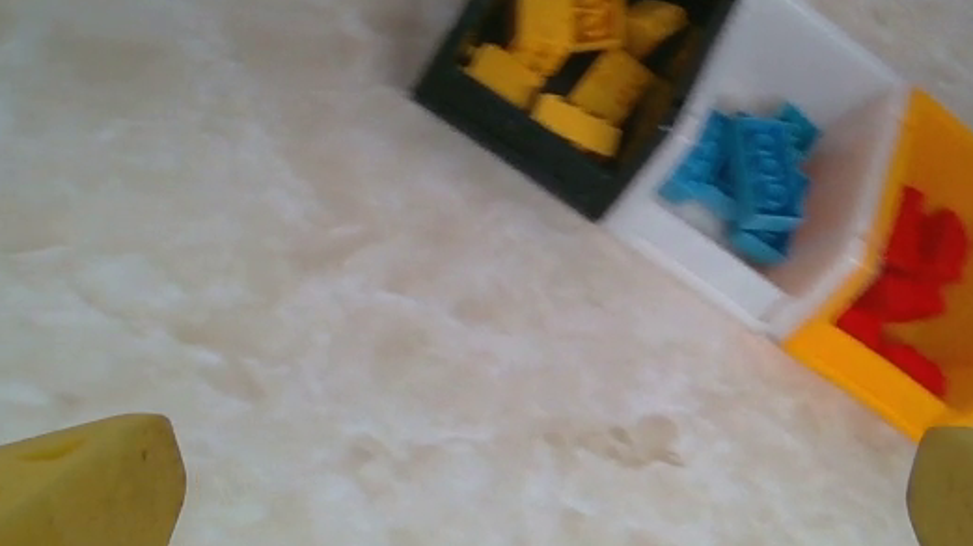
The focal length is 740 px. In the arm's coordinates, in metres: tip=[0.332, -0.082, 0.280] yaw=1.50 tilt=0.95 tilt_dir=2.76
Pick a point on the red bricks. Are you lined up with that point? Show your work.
Red bricks: pixel (908, 278)
Where the gripper would land if lowered straight down: (303, 504)
Error right in the picture ≈ 0.341 m
Error up in the picture ≈ 0.134 m
Picture right, in the arm's axes = (cos(yaw), sin(yaw)) = (cos(1.50), sin(1.50)) = (0.071, 0.997)
Picture up, in the arm's axes = (-sin(yaw), cos(yaw)) = (-0.997, 0.071)
Move = error right × picture right + error up × picture up = 0.341 × (0.071, 0.997) + 0.134 × (-0.997, 0.071) = (-0.109, 0.349) m
Goal = tip + move = (0.332, -0.082) + (-0.109, 0.349) = (0.223, 0.267) m
Distance to move = √((-0.109)² + 0.349²) = 0.366 m
Lined up (within 0.02 m)? 0.366 ≥ 0.02, so no
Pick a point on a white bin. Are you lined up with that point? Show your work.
White bin: pixel (694, 265)
Where the gripper would land if lowered straight down: (303, 504)
Error right in the picture ≈ 0.178 m
Error up in the picture ≈ 0.119 m
Picture right, in the arm's axes = (cos(yaw), sin(yaw)) = (cos(1.50), sin(1.50)) = (0.071, 0.997)
Picture up, in the arm's axes = (-sin(yaw), cos(yaw)) = (-0.997, 0.071)
Move = error right × picture right + error up × picture up = 0.178 × (0.071, 0.997) + 0.119 × (-0.997, 0.071) = (-0.106, 0.186) m
Goal = tip + move = (0.332, -0.082) + (-0.106, 0.186) = (0.226, 0.104) m
Distance to move = √((-0.106)² + 0.186²) = 0.214 m
Lined up (within 0.02 m)? 0.214 ≥ 0.02, so no
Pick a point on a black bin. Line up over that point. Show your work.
Black bin: pixel (517, 151)
Where the gripper would land if lowered straight down: (303, 504)
Error right in the picture ≈ 0.080 m
Error up in the picture ≈ 0.170 m
Picture right, in the arm's axes = (cos(yaw), sin(yaw)) = (cos(1.50), sin(1.50)) = (0.071, 0.997)
Picture up, in the arm's axes = (-sin(yaw), cos(yaw)) = (-0.997, 0.071)
Move = error right × picture right + error up × picture up = 0.080 × (0.071, 0.997) + 0.170 × (-0.997, 0.071) = (-0.164, 0.092) m
Goal = tip + move = (0.332, -0.082) + (-0.164, 0.092) = (0.168, 0.010) m
Distance to move = √((-0.164)² + 0.092²) = 0.188 m
Lined up already (within 0.02 m)? 0.188 ≥ 0.02, so no
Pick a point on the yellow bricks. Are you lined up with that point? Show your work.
Yellow bricks: pixel (565, 40)
Where the gripper would land if lowered straight down: (303, 504)
Error right in the picture ≈ 0.106 m
Error up in the picture ≈ 0.245 m
Picture right, in the arm's axes = (cos(yaw), sin(yaw)) = (cos(1.50), sin(1.50)) = (0.071, 0.997)
Picture up, in the arm's axes = (-sin(yaw), cos(yaw)) = (-0.997, 0.071)
Move = error right × picture right + error up × picture up = 0.106 × (0.071, 0.997) + 0.245 × (-0.997, 0.071) = (-0.237, 0.123) m
Goal = tip + move = (0.332, -0.082) + (-0.237, 0.123) = (0.095, 0.041) m
Distance to move = √((-0.237)² + 0.123²) = 0.267 m
Lined up (within 0.02 m)? 0.267 ≥ 0.02, so no
